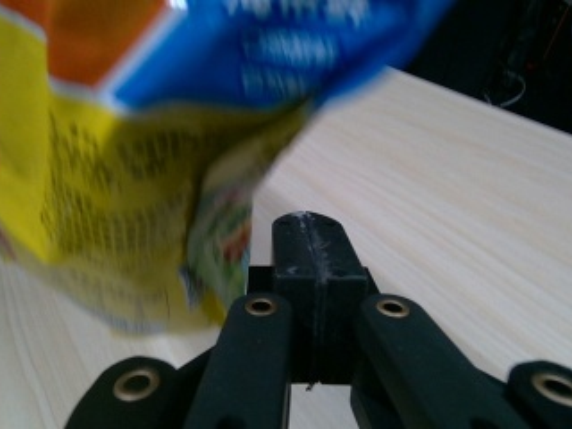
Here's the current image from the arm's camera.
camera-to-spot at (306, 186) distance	343 millimeters.
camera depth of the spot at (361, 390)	72 millimeters.
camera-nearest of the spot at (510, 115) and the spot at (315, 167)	The spot at (315, 167).
